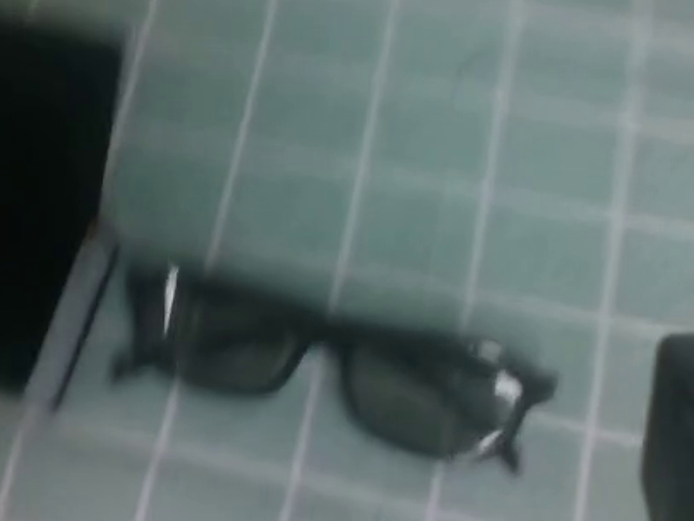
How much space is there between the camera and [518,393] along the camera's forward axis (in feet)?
1.24

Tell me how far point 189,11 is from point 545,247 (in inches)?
7.22

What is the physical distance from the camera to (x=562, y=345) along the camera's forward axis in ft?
1.26

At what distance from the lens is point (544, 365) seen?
0.38 m

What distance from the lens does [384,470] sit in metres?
0.37

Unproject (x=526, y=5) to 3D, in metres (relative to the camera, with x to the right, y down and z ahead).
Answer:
(0.076, -0.107, 0.437)

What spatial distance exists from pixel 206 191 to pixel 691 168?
0.19 metres

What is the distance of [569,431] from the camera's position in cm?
37.2

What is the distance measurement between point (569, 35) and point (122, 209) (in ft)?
0.65

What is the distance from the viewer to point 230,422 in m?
0.38

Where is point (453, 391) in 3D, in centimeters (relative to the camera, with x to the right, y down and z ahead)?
(3.8, 4.7, 37.8)

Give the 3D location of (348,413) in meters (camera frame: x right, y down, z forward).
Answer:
(0.001, 0.055, 0.378)

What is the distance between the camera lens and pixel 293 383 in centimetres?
38.3

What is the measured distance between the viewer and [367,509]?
0.37 m

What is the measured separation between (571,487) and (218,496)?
12.3cm

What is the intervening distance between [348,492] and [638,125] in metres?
0.18

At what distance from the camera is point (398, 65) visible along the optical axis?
43.0 cm

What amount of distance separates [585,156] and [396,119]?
7.6 cm
